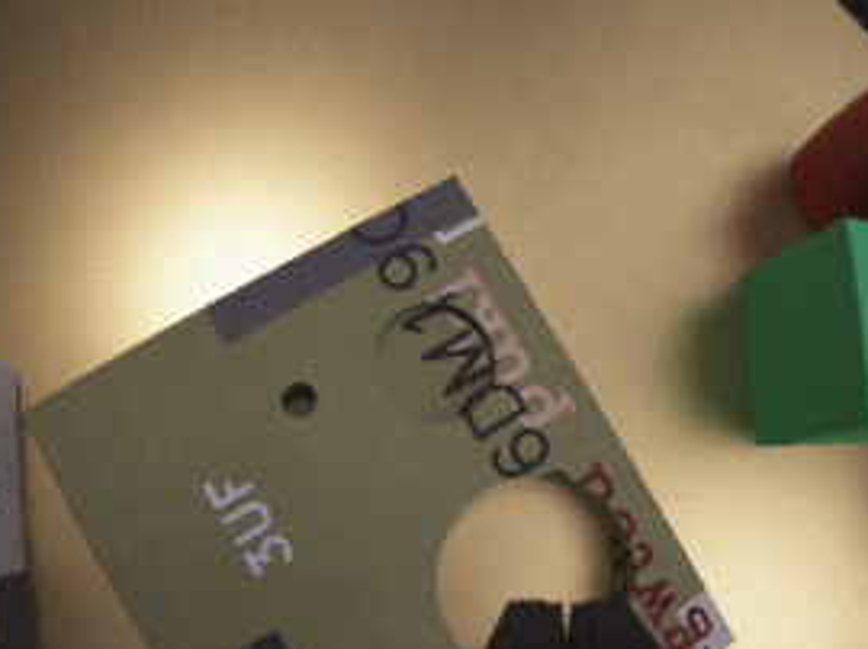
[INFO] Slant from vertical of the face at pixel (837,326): 0 deg
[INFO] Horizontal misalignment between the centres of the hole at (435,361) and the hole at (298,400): 1 inch
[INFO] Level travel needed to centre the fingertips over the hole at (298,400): 2 inches
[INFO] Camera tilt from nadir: 17 deg
